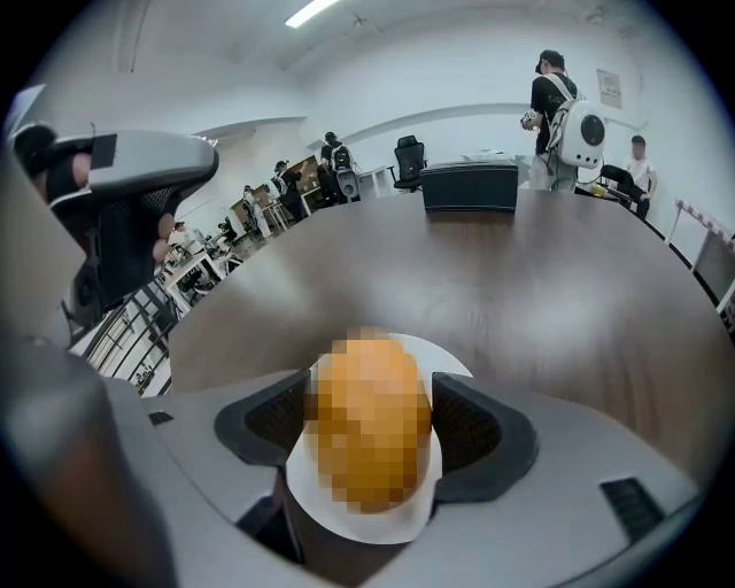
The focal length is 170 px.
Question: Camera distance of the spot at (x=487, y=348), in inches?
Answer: About 5.3 in

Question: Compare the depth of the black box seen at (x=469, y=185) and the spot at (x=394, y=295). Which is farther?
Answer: The black box seen at (x=469, y=185)

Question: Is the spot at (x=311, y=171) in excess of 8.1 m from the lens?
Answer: No

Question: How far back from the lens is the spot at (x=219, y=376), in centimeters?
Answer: About 20.1 cm

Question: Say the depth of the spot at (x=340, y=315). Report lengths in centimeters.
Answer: About 22.6 cm

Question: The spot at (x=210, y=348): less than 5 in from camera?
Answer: No

